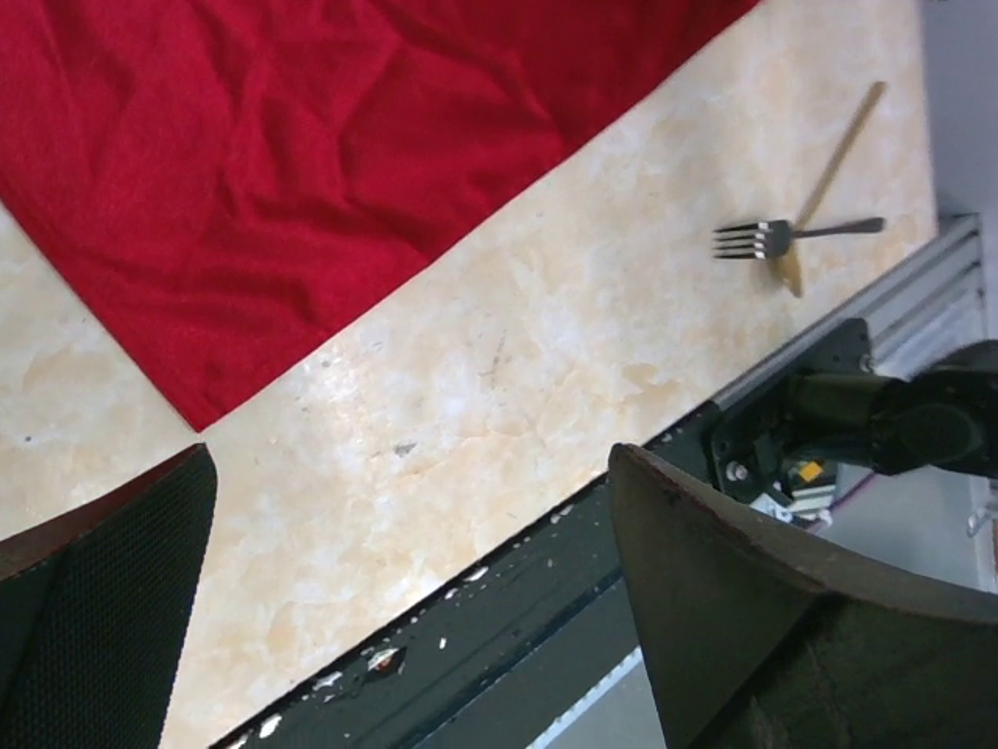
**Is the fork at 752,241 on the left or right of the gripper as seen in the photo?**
Looks like right.

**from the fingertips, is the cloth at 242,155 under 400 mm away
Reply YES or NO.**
YES.

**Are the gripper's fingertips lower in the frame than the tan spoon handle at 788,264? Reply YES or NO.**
YES.

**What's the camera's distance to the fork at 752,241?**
I'd say 434 mm.

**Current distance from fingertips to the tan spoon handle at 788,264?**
Looks like 405 mm.

